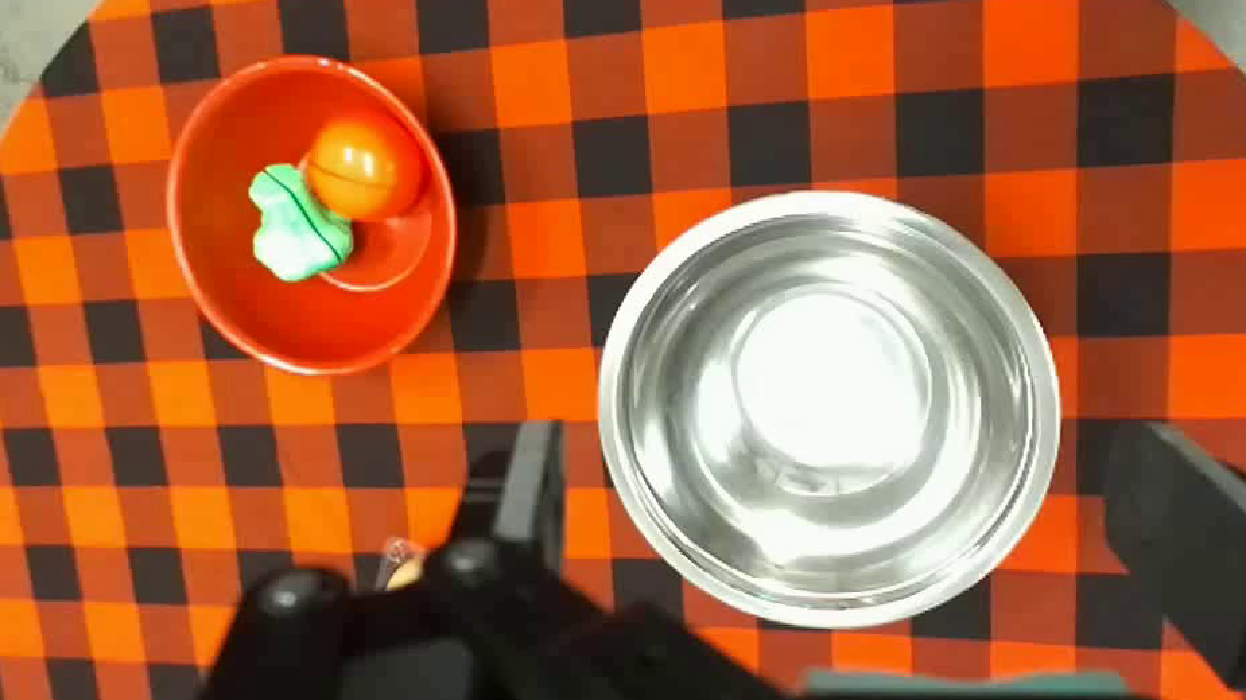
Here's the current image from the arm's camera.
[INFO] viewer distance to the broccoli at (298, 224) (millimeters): 507
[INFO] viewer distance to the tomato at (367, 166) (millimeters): 497
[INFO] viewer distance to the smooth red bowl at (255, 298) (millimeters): 530
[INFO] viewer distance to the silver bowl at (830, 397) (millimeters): 502
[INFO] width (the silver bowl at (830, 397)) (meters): 0.20
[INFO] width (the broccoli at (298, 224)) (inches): 2
